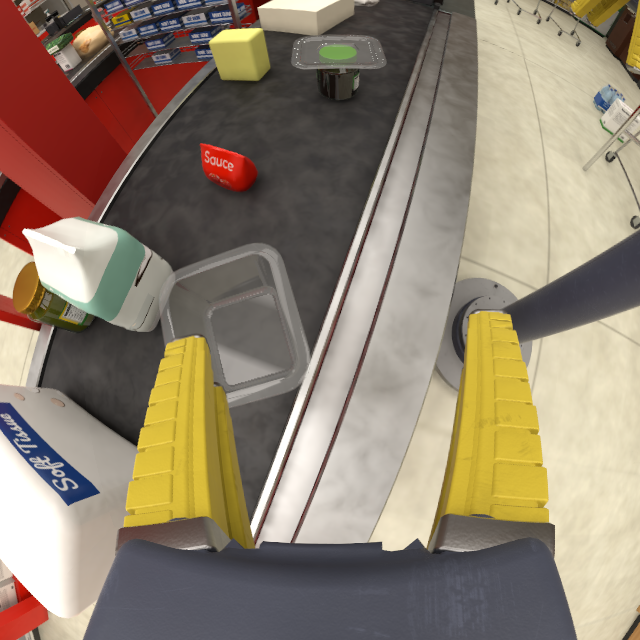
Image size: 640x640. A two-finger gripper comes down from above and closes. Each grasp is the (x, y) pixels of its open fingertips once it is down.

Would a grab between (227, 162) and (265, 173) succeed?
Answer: No

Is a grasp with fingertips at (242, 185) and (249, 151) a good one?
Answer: Yes

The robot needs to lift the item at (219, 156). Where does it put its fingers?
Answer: [[199, 176], [221, 146]]

